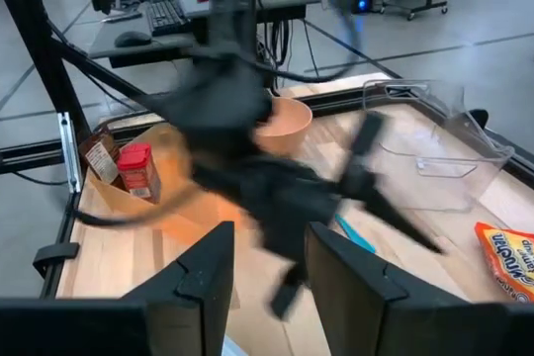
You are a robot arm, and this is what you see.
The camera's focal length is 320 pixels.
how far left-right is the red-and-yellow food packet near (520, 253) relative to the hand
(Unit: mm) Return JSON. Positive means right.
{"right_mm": 314}

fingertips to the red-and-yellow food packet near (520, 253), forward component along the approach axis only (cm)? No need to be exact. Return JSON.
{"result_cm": 22}

